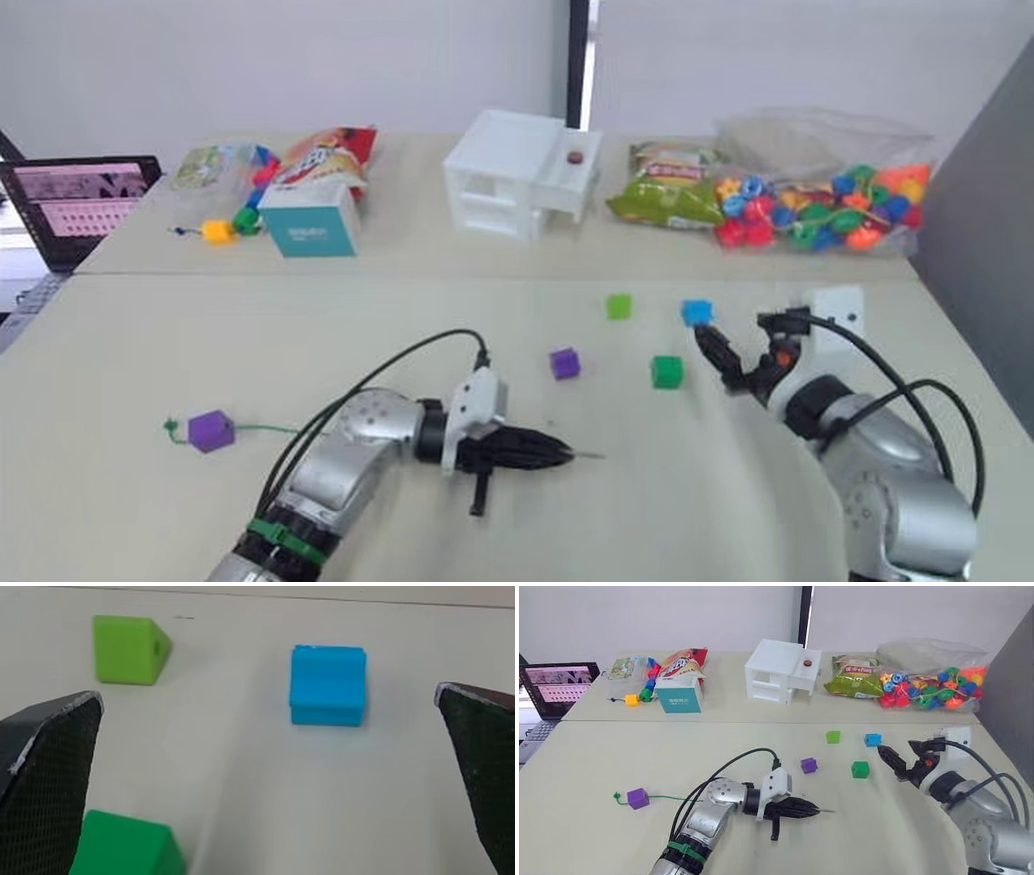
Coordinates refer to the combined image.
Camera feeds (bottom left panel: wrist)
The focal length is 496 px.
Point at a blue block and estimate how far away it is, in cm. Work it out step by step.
Position in the image: (330, 685)
Edges: (327, 725), (330, 646)
Span in the image = √((330 − 327)² + (725 − 646)²) = 79 px
Real span ≈ 3.2 cm
Distance from the camera = focal length × real span ÷ span in the image = 496 × 3.2 ÷ 79 = 20.1 cm
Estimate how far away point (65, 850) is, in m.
0.081
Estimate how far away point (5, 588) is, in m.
0.330
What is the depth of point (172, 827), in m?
0.172
